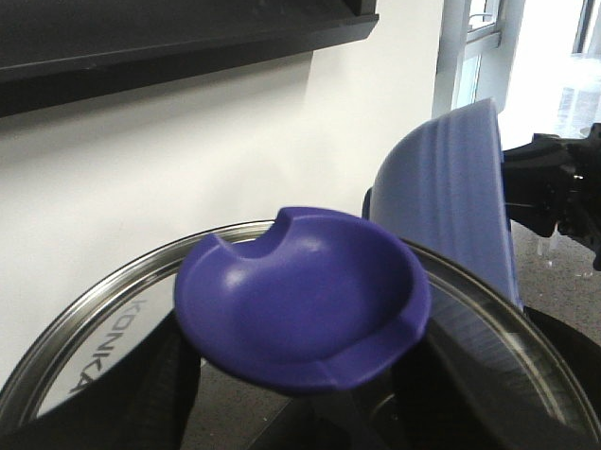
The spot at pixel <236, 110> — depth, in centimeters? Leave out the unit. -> 42.0
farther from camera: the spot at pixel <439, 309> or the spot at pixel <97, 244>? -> spot at pixel <97, 244>
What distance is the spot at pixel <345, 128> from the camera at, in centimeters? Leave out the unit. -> 59.4
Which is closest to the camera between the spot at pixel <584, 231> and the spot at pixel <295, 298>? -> spot at pixel <295, 298>
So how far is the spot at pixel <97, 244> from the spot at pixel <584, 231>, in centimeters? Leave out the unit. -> 33.8
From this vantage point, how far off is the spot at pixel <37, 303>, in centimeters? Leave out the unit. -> 31.2
